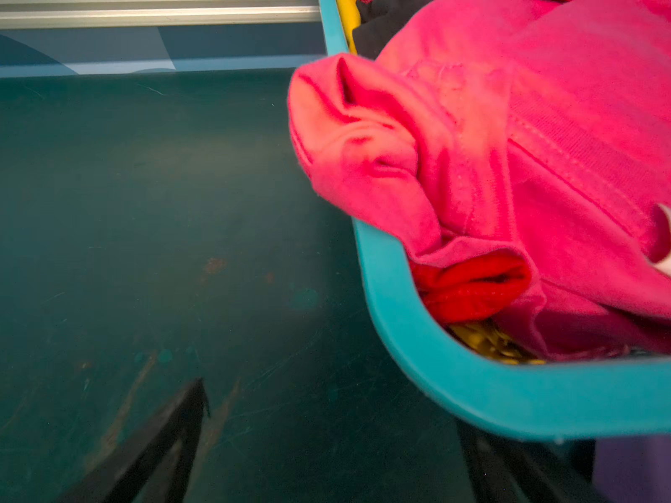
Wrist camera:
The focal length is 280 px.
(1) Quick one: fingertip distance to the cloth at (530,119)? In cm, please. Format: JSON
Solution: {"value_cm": 11.7}
